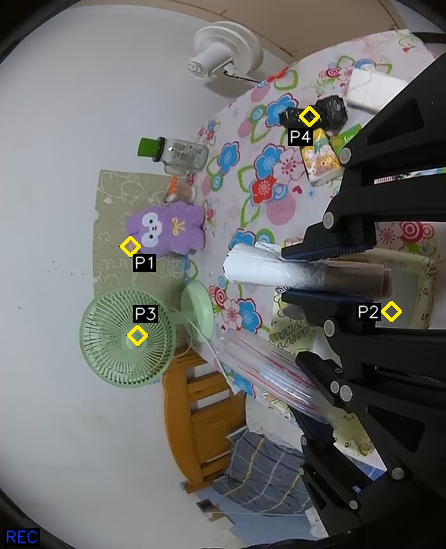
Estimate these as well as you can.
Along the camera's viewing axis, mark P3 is 36.6 cm out.
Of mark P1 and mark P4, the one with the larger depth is mark P1.
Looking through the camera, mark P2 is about 19.2 cm away.
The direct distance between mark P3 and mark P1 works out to 27.2 cm.
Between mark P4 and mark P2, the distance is 28.1 cm.
